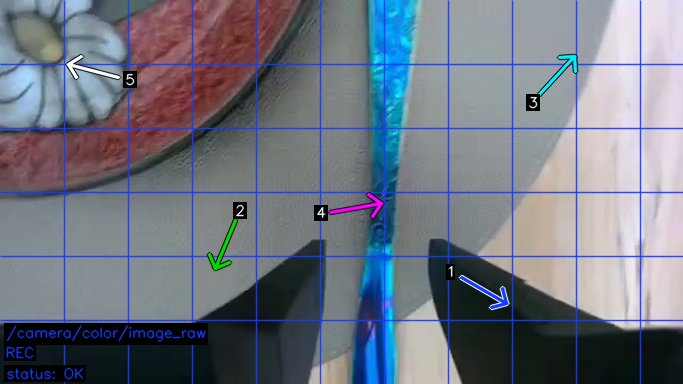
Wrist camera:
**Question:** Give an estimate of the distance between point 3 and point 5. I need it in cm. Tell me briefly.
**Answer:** Best guess: 17.9 centimetres.

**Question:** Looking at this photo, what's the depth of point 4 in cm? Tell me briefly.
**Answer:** Somewhere near 13.5 centimetres.

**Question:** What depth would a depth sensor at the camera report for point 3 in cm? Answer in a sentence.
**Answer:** That's 13.0 centimetres.

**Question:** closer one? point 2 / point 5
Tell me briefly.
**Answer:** Looks like point 5.

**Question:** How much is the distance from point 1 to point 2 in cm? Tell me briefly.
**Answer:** Roughly 11.1 centimetres in a straight line.

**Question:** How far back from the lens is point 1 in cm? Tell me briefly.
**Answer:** 6.5 centimetres or so.

